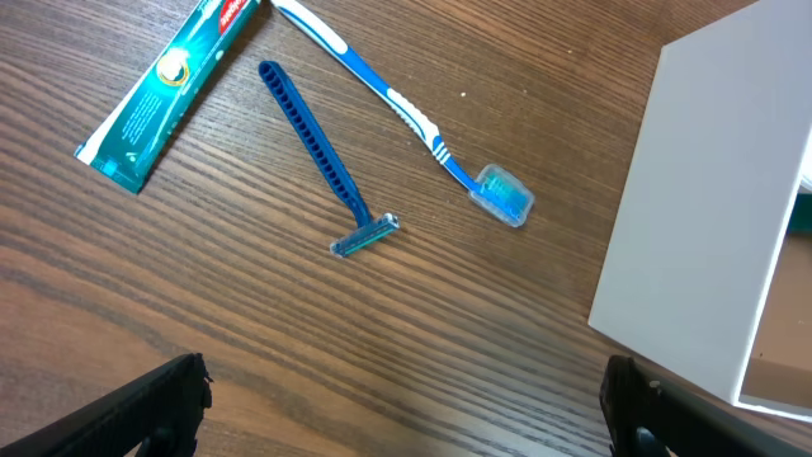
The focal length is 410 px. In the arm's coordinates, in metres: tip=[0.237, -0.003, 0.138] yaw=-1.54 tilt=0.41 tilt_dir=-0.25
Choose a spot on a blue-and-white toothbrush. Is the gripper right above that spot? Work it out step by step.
Blue-and-white toothbrush: pixel (500, 194)
Spot straight below the gripper: (374, 269)
Error right in the image ≈ 0.072 m
Error up in the image ≈ 0.045 m
Image right, in the arm's axes = (cos(yaw), sin(yaw)) = (cos(-1.54), sin(-1.54)) = (0.031, -1.000)
Image up, in the arm's axes = (-sin(yaw), cos(yaw)) = (1.000, 0.031)
Move = error right * image right + error up * image up = 0.072 * (0.031, -1.000) + 0.045 * (1.000, 0.031) = (0.047, -0.071) m
New position = tip + move = (0.237, -0.003) + (0.047, -0.071) = (0.284, -0.074) m
Length of the move = sqrt(0.047^2 + (-0.071)^2) = 0.085 m
Lined up (within 0.02 m)? 0.085 >= 0.02, so no
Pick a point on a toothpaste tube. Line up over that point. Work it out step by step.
Toothpaste tube: pixel (122, 146)
Spot straight below the gripper: (374, 269)
Error right in the image ≈ -0.133 m
Error up in the image ≈ 0.067 m
Image right, in the arm's axes = (cos(yaw), sin(yaw)) = (cos(-1.54), sin(-1.54)) = (0.031, -1.000)
Image up, in the arm's axes = (-sin(yaw), cos(yaw)) = (1.000, 0.031)
Move = error right * image right + error up * image up = -0.133 * (0.031, -1.000) + 0.067 * (1.000, 0.031) = (0.063, 0.135) m
New position = tip + move = (0.237, -0.003) + (0.063, 0.135) = (0.300, 0.132) m
Length of the move = sqrt(0.063^2 + 0.135^2) = 0.149 m
Lined up already (within 0.02 m)? 0.149 >= 0.02, so no
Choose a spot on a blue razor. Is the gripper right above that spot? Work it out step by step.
Blue razor: pixel (373, 229)
Spot straight below the gripper: (374, 269)
Error right in the image ≈ -0.001 m
Error up in the image ≈ 0.024 m
Image right, in the arm's axes = (cos(yaw), sin(yaw)) = (cos(-1.54), sin(-1.54)) = (0.031, -1.000)
Image up, in the arm's axes = (-sin(yaw), cos(yaw)) = (1.000, 0.031)
Move = error right * image right + error up * image up = -0.001 * (0.031, -1.000) + 0.024 * (1.000, 0.031) = (0.024, 0.002) m
New position = tip + move = (0.237, -0.003) + (0.024, 0.002) = (0.261, -0.001) m
Length of the move = sqrt(0.024^2 + 0.002^2) = 0.024 m
Lined up (within 0.02 m)? 0.024 >= 0.02, so no
